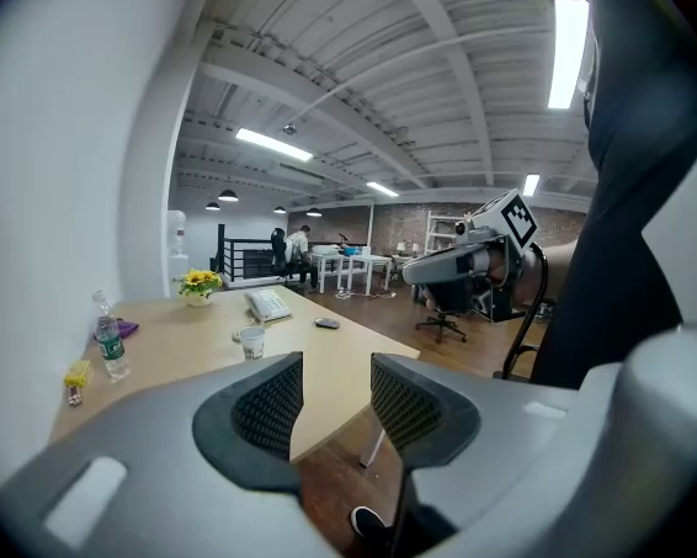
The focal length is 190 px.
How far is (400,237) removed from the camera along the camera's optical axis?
528.1cm

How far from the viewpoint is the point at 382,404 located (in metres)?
0.088

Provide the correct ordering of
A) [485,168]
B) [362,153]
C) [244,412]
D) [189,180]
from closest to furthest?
1. [244,412]
2. [485,168]
3. [362,153]
4. [189,180]

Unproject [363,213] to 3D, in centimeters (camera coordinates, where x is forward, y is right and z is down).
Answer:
(556.5, 49.5, -202.0)

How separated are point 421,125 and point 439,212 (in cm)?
278.9

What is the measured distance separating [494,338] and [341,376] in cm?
280.6

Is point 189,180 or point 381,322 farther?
point 189,180

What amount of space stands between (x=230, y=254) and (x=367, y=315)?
109.83 inches

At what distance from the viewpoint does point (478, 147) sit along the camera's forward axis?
2.468 m

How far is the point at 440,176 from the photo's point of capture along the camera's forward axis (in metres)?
4.098

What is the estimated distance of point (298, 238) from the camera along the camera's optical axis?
10.074 feet

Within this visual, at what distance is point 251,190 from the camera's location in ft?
17.022

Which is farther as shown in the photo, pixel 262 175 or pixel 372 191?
pixel 372 191

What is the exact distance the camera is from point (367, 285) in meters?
3.968

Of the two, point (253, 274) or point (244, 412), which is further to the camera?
point (253, 274)

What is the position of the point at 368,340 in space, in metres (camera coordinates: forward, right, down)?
(0.691, 0.078, 0.233)

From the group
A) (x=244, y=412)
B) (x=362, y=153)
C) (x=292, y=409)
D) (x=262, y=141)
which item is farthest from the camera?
(x=362, y=153)

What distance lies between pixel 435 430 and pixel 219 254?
15.820ft

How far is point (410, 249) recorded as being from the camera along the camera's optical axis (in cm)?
514.7

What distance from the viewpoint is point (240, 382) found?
60mm

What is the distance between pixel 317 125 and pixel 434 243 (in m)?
3.907

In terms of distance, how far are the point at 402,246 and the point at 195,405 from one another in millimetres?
5422

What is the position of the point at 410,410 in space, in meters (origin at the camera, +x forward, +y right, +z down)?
(0.068, 0.026, 0.054)
